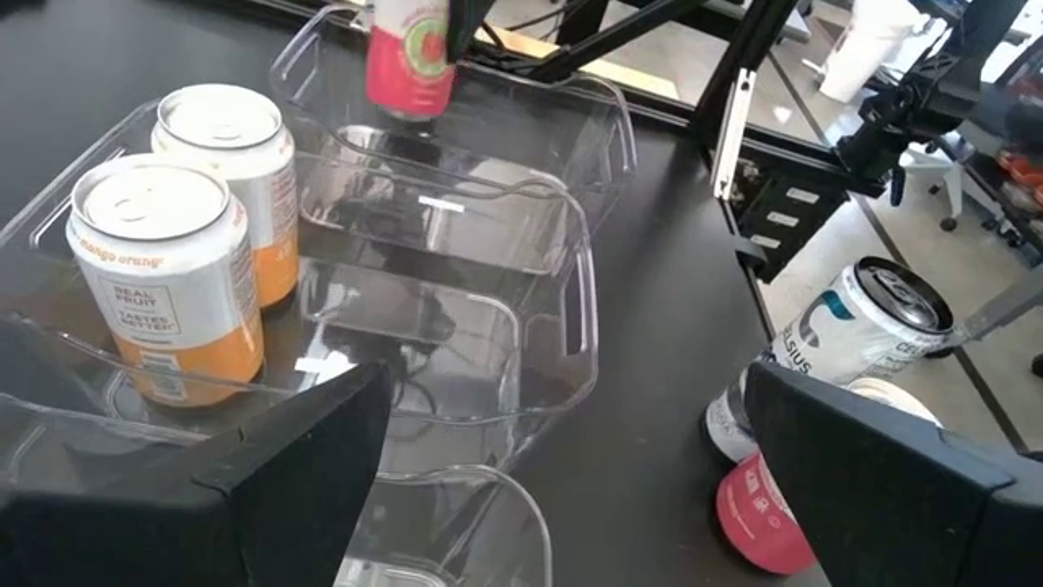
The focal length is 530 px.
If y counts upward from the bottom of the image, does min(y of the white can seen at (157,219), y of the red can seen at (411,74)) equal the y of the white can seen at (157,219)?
yes
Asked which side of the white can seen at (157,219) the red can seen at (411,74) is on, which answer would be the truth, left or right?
right
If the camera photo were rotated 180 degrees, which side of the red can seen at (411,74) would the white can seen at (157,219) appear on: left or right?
right
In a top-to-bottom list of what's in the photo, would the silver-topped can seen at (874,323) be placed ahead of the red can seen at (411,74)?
no
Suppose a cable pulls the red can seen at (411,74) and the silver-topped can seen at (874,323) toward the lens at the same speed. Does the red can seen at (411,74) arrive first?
no
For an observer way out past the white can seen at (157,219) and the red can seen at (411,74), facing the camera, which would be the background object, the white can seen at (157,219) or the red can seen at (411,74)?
the white can
